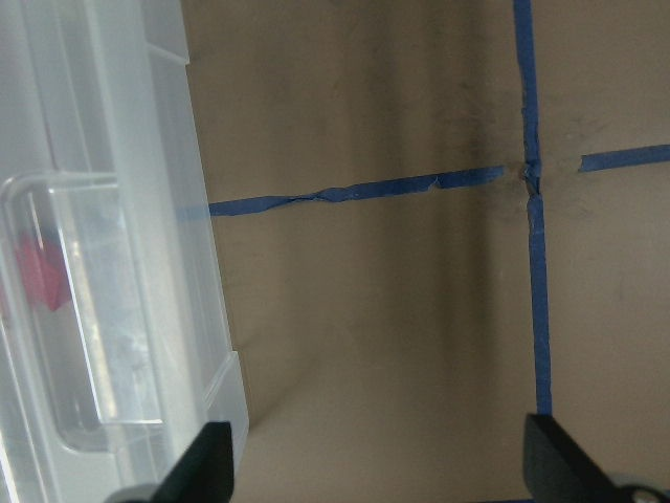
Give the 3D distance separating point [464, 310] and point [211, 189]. 0.187 m or so.
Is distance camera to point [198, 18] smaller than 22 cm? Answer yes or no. no
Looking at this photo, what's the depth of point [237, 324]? Maybe 0.340 m.
